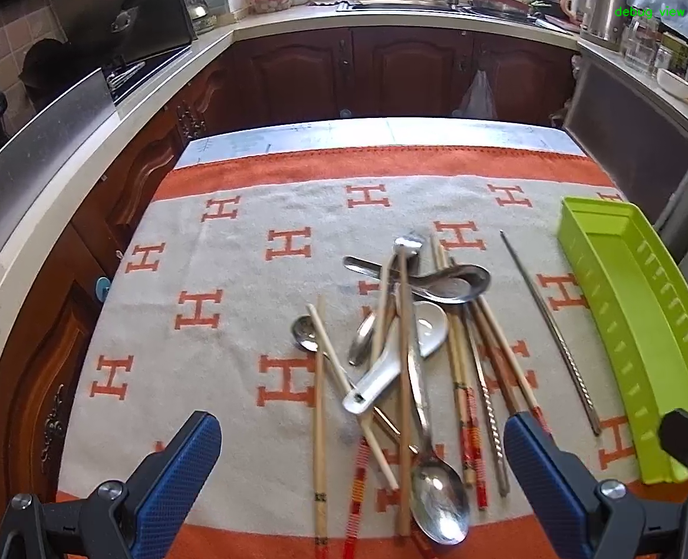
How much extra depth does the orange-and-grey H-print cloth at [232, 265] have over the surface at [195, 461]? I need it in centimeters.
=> 26
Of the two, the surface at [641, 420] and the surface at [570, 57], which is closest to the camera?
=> surface at [641, 420]
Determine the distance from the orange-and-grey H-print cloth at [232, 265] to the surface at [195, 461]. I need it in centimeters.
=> 28
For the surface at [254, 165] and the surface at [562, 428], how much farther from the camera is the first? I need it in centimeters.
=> 25
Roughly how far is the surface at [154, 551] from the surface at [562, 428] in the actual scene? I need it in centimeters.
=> 27
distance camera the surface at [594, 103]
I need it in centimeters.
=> 82
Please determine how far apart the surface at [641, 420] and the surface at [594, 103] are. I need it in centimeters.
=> 105
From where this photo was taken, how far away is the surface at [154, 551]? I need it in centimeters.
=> 6
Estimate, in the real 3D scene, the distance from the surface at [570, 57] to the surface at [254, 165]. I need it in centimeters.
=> 111
